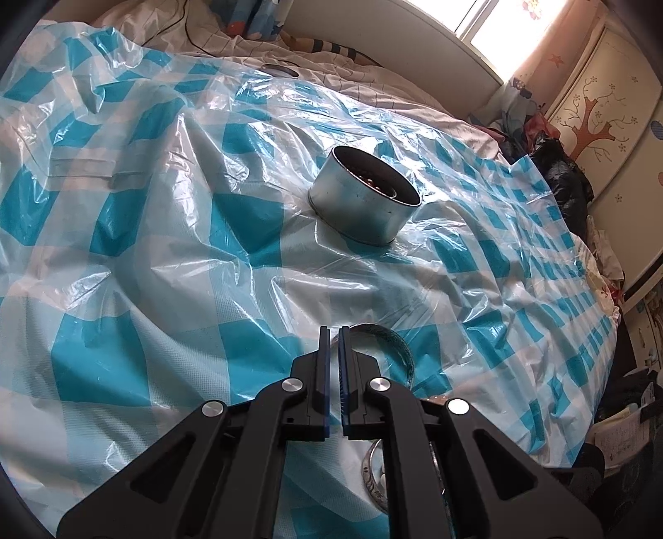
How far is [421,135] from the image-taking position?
497 millimetres

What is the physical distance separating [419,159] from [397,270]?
315 millimetres

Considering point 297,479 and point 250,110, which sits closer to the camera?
point 297,479

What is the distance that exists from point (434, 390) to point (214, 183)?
216 mm

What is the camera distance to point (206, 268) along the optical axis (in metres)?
0.132

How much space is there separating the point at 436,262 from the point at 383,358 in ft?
0.404

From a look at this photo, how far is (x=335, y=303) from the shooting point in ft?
0.531

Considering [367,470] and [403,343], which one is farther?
[403,343]

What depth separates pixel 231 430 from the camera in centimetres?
6.2

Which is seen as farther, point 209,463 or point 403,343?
point 403,343

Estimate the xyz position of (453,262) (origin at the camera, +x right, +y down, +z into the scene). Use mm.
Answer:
(134, -8, 252)

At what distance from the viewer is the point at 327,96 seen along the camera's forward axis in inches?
18.48

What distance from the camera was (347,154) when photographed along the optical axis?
0.805 feet

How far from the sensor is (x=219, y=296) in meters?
0.121

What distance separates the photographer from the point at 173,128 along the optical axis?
0.155 meters

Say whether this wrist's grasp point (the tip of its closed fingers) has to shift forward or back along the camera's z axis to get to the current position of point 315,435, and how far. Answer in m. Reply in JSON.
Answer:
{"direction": "back", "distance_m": 0.066}

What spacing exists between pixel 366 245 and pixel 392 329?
3.08 inches

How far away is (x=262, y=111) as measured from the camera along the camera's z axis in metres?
0.317

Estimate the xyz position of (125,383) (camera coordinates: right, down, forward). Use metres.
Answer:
(-0.096, 0.053, 0.083)

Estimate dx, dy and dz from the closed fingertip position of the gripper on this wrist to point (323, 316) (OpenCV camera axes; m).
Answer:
(-0.004, -0.007, 0.023)

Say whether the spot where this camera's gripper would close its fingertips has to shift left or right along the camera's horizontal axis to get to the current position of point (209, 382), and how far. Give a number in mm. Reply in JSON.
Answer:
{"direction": "left", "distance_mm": 50}

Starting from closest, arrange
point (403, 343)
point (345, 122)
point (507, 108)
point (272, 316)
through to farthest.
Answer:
point (272, 316)
point (403, 343)
point (345, 122)
point (507, 108)

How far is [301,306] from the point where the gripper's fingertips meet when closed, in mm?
31

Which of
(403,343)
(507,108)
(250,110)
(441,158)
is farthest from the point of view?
(507,108)

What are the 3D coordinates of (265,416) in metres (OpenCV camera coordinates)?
(-0.018, 0.041, 0.062)

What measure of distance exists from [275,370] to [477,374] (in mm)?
165

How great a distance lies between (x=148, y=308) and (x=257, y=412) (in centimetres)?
8.7
